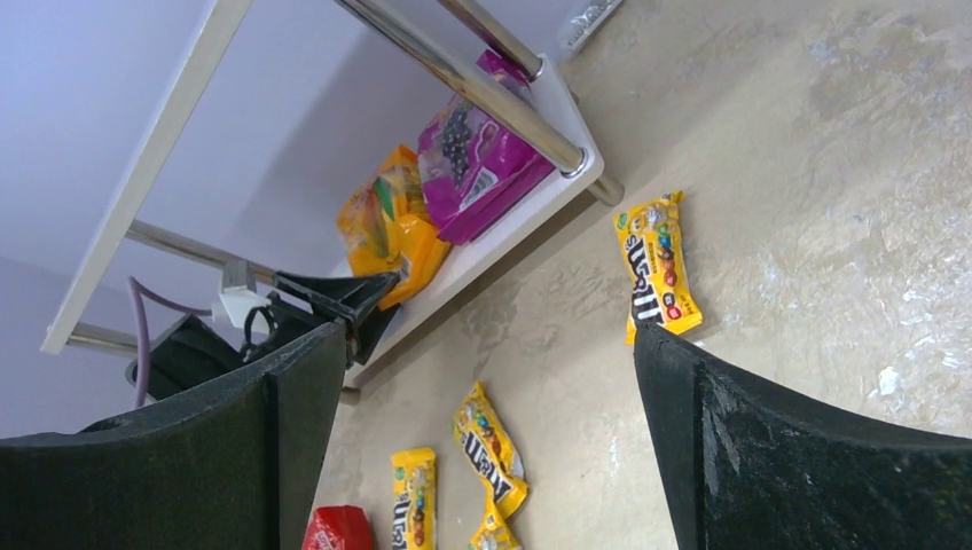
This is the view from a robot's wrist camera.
If the items were listed from top to bottom as they appear in the image, would the packet near 480,435 come after the red pouch near 338,529?
no

Scanning this image right to left, as in Arabic, would you reach the red pouch near 338,529 before or after the centre?
after

